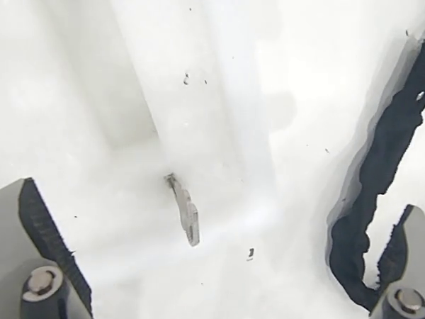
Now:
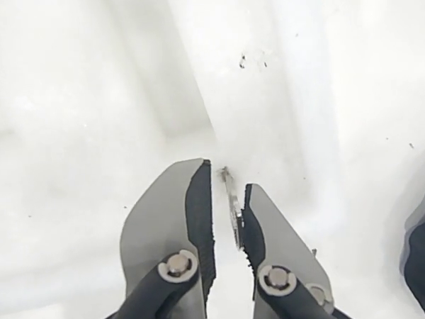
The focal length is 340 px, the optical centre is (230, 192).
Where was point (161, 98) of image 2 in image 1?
[110, 111]
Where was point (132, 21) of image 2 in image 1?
[82, 41]
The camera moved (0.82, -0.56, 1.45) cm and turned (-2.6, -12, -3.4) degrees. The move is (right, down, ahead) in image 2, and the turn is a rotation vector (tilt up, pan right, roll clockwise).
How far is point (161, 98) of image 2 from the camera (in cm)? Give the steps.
In image 1: (110, 111)
Lens distortion: small
Corrected for the turn = (110, 111) rotated by (2.6, 12, 3.4) degrees = (190, 94)
Shift in x = 190 − 161 = 29 px
Pixels from centre = 190 − 230 = -40 px
Depth = (focal length × move right − pixels from centre × move ahead) / shift = (340 × 0.82 − (-40) × 1.45) / 29 = (278.8 − (-58)) / 29 = 336.8 / 29 = 11.6 cm
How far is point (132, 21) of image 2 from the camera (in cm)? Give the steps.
In image 1: (82, 41)
Lens distortion: small
Corrected for the turn = (82, 41) rotated by (2.6, 12, 3.4) degrees = (168, 26)
Shift in x = 168 − 132 = 36 px
Pixels from centre = 168 − 230 = -62 px
Depth = (focal length × move right − pixels from centre × move ahead) / shift = (340 × 0.82 − (-62) × 1.45) / 36 = (278.8 − (-89.9)) / 36 = 368.7 / 36 = 10.2 cm
